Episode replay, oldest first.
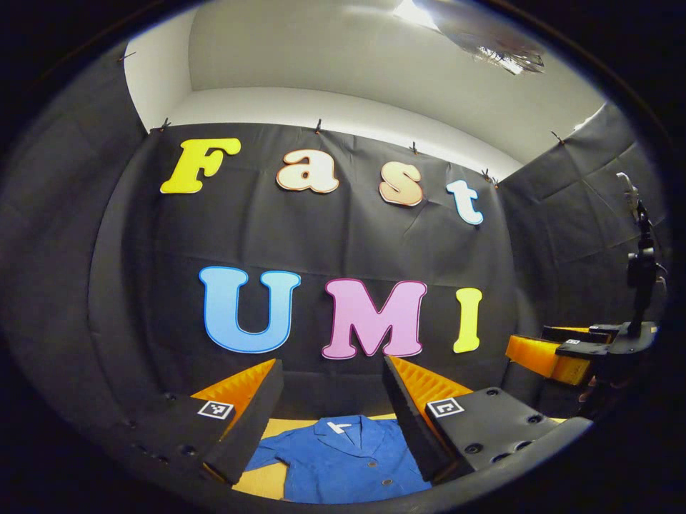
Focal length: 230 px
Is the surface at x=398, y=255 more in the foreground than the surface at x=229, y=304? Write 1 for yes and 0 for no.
0

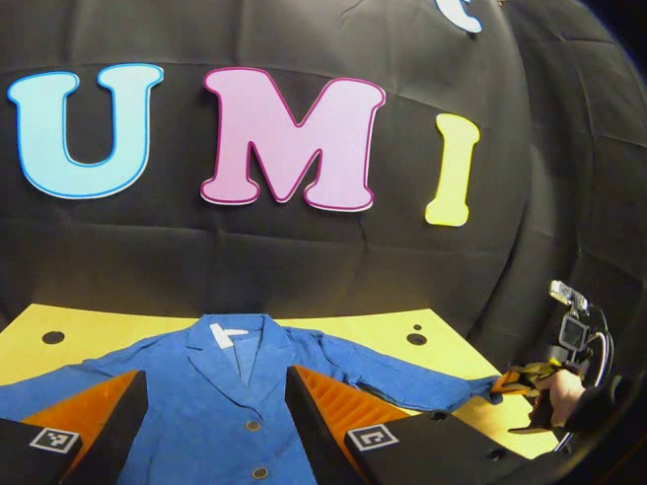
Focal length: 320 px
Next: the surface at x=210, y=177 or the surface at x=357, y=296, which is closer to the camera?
the surface at x=210, y=177

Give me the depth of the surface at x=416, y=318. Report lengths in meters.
0.822 m

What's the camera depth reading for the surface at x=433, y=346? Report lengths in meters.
0.684 m

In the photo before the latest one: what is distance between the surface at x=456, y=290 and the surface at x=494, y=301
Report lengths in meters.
0.250 m

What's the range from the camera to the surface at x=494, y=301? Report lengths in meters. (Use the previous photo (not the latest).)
0.836 m

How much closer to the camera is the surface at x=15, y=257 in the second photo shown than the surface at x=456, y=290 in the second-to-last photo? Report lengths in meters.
0.320 m

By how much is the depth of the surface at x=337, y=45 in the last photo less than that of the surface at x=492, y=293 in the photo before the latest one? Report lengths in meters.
0.334 m

